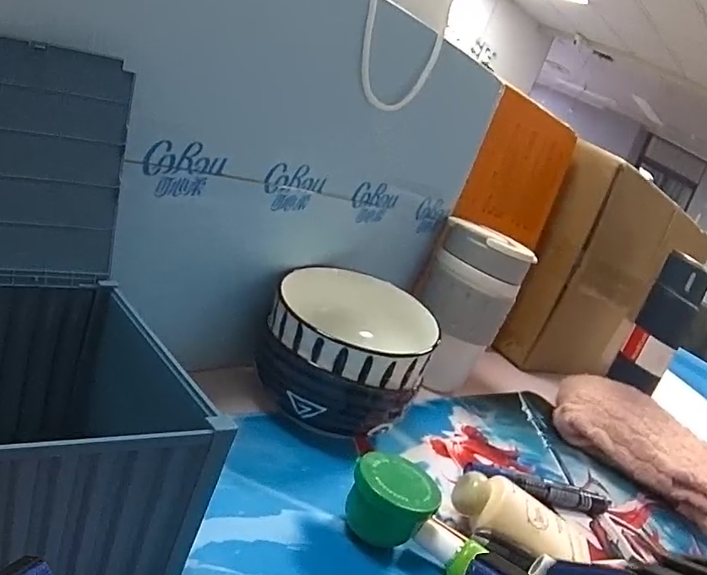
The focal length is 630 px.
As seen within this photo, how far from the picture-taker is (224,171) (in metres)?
0.345

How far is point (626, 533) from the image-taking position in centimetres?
45.1

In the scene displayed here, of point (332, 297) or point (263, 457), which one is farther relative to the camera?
point (332, 297)

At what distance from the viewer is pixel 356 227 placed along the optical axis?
0.461 metres

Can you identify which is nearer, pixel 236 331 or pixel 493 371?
pixel 236 331

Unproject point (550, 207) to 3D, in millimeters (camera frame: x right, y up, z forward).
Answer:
(228, 98, 706)

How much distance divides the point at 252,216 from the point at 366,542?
0.200m

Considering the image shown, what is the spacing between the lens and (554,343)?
74.1cm

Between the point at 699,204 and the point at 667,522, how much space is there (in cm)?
635.5

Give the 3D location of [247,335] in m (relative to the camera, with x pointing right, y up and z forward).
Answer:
(-0.073, -0.032, 0.428)

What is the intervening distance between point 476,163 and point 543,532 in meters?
0.364

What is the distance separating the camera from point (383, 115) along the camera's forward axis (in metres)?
0.426

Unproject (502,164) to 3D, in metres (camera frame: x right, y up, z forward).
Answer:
(0.152, 0.128, 0.626)

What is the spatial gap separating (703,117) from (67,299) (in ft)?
20.648

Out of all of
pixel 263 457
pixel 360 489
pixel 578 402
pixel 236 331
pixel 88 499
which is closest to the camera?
pixel 88 499

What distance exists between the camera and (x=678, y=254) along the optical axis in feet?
2.231

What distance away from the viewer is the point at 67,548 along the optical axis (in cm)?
17.1

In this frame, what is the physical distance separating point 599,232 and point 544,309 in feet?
0.368

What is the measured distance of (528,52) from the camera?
19.278 ft

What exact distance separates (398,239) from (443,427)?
0.154 meters

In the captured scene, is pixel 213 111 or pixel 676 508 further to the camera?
pixel 676 508

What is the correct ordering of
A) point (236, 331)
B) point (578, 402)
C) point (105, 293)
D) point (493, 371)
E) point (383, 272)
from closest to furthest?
1. point (105, 293)
2. point (236, 331)
3. point (383, 272)
4. point (578, 402)
5. point (493, 371)

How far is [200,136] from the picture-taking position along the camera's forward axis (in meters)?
0.322
